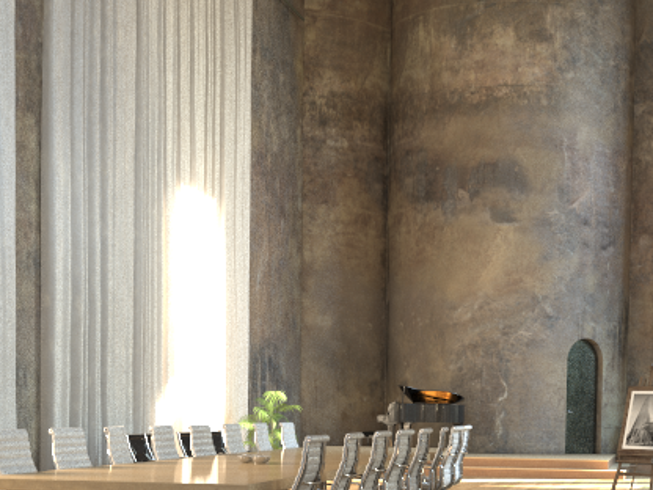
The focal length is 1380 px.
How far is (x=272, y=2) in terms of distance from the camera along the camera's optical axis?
26525mm

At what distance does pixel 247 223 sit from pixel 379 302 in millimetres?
5624

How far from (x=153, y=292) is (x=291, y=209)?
26.4ft

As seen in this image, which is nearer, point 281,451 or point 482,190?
point 281,451

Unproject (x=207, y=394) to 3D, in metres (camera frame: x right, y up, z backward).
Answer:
(-1.86, -2.33, -21.73)

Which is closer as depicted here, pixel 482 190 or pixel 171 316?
pixel 171 316

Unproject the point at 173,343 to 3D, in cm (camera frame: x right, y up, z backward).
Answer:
(-223, -143, -2038)

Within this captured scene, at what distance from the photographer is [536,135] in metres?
27.1

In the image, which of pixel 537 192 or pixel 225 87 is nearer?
pixel 225 87

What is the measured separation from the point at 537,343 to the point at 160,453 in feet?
55.0

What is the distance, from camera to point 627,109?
28.2 meters

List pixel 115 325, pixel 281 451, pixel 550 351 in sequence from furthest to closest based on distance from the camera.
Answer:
pixel 550 351 > pixel 115 325 > pixel 281 451

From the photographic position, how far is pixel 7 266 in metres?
15.5

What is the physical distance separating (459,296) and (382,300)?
8.04 feet

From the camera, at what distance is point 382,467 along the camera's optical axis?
995cm

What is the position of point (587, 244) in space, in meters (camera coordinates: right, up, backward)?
(5.11, 0.03, -27.21)

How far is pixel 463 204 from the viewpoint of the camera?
27312 mm

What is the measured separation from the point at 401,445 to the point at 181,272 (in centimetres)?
1056

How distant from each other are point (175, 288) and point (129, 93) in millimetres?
2922

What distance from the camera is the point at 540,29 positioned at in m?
27.4

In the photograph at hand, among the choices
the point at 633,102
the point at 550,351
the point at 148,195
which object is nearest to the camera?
the point at 148,195

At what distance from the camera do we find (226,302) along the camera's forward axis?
22.9 meters

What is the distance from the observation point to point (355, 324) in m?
28.5
